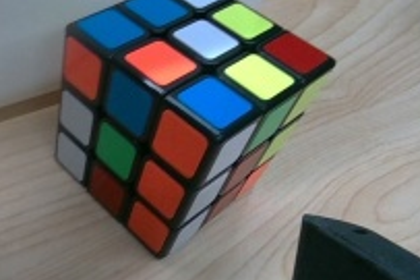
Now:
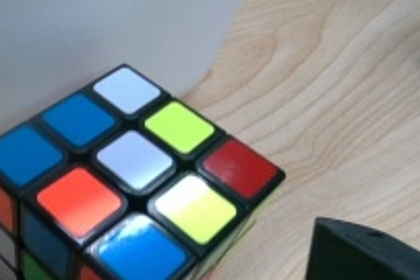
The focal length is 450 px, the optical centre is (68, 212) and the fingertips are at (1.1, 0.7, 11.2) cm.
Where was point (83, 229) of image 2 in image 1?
[165, 81]
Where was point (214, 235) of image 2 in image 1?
[275, 95]
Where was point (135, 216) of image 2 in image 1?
[207, 78]
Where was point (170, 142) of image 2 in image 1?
[236, 30]
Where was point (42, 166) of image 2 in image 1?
[128, 38]
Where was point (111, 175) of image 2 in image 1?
[186, 48]
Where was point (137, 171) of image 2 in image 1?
[208, 47]
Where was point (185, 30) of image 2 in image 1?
out of view
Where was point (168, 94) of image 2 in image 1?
out of view
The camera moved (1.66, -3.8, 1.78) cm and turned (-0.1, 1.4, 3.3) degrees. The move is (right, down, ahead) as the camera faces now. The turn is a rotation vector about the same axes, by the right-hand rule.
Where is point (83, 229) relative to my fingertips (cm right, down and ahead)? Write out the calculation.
In image 1: (165, 81)
Lens distortion: small
With the camera's turn undone = (165, 81) rotated by (0.1, -1.4, -3.3) degrees = (146, 76)
Parallax in y = 76 − 229 = -153 px
Pixels from centre = 76 − 212 = -136 px
Depth = (focal length × move down − pixels from centre × move ahead) / parallax = (450 × (-3.8) − (-136) × 1.78) / (-153) = (-1710 − (-242.08)) / (-153) = -1467.92 / (-153) = 9.6 cm
Right of the camera = (x − centre x) × depth / focal length = (83 − 68) × 9.6 / 450 = 0.3 cm
Down from the camera = (y − centre y) × depth / focal length = (229 − 212) × 9.6 / 450 = 0.4 cm
Offset = (right, down, depth) − fingertips = (0.3, 0.4, 9.6) − (1.1, 0.7, 11.2) = (-0.8, -0.3, -1.6) cm
Would closing now pinch that exact spot? yes
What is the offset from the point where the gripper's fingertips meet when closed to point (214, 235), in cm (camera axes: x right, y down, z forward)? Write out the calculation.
In image 1: (275, 95)
Lens distortion: small
With the camera's turn undone = (275, 95) rotated by (0.1, -1.4, -3.3) degrees = (255, 84)
Parallax in y = 84 − 235 = -151 px
Pixels from centre = 84 − 212 = -128 px
Depth = (focal length × move down − pixels from centre × move ahead) / parallax = (450 × (-3.8) − (-128) × 1.78) / (-151) = (-1710 − (-227.84)) / (-151) = -1482.16 / (-151) = 9.8 cm
Right of the camera = (x − centre x) × depth / focal length = (214 − 68) × 9.8 / 450 = 3.2 cm
Down from the camera = (y − centre y) × depth / focal length = (235 − 212) × 9.8 / 450 = 0.5 cm
Offset = (right, down, depth) − fingertips = (3.2, 0.5, 9.8) − (1.1, 0.7, 11.2) = (2.1, -0.2, -1.4) cm
Would closing now pinch that exact spot? maybe
